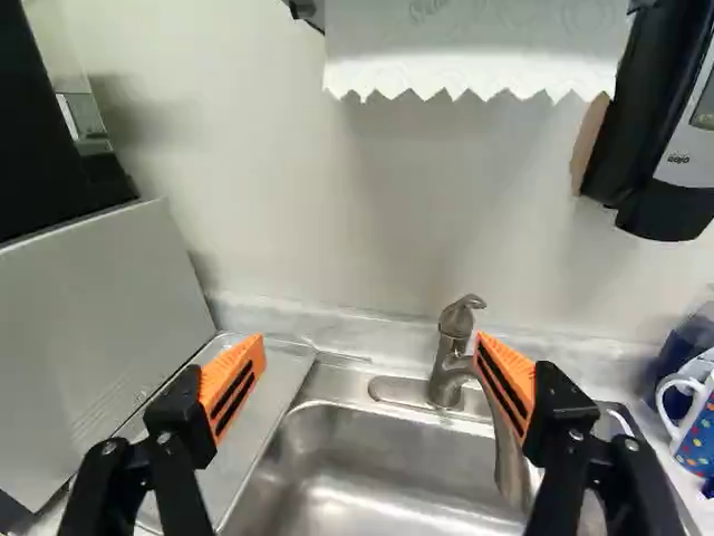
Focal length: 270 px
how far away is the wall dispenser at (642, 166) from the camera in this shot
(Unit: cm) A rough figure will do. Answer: I'd say 27 cm.
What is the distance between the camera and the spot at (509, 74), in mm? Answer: The depth is 176 mm.
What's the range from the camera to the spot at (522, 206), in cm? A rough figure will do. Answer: Estimated at 39 cm.
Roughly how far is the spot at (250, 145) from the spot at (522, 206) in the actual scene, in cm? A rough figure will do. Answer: Just about 43 cm.
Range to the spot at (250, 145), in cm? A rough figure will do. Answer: 43 cm or so.
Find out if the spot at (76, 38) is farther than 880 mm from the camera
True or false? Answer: False
